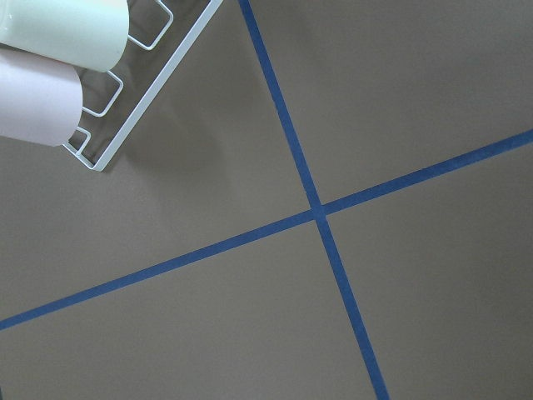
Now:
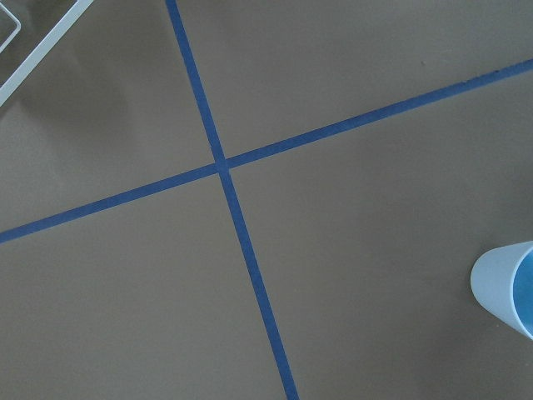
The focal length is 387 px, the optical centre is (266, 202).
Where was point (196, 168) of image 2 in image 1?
[293, 215]
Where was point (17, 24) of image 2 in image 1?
[120, 83]
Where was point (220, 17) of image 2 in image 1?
[310, 58]
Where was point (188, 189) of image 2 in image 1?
[285, 237]
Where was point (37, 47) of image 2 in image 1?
[139, 104]
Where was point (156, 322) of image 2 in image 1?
[260, 370]
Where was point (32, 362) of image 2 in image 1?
out of view
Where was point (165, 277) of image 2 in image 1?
[266, 325]
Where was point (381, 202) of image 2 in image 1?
[500, 248]
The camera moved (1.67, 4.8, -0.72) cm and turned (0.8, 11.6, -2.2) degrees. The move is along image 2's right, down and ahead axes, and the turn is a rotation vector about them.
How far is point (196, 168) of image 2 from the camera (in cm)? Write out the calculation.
In image 1: (293, 215)
Lens distortion: small
With the camera's turn undone = (293, 215) rotated by (-0.8, -11.6, 2.2) degrees = (214, 220)
Shift in y = 220 − 168 = 52 px
Pixels from centre = 220 − 202 = 18 px
Depth = (focal length × move down − pixels from centre × move ahead) ÷ shift = (387 × 4.8 − 18 × (-0.72)) ÷ 52 = (1857.6 − (-12.96)) ÷ 52 = 1870.56 ÷ 52 = 36.0 cm
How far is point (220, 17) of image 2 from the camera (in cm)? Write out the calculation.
In image 1: (310, 58)
Lens distortion: small
With the camera's turn undone = (310, 58) rotated by (-0.8, -11.6, 2.2) degrees = (237, 65)
Shift in y = 65 − 17 = 48 px
Pixels from centre = 65 − 202 = -137 px
Depth = (focal length × move down − pixels from centre × move ahead) ÷ shift = (387 × 4.8 − (-137) × (-0.72)) ÷ 48 = (1857.6 − 98.64) ÷ 48 = 1758.96 ÷ 48 = 36.6 cm
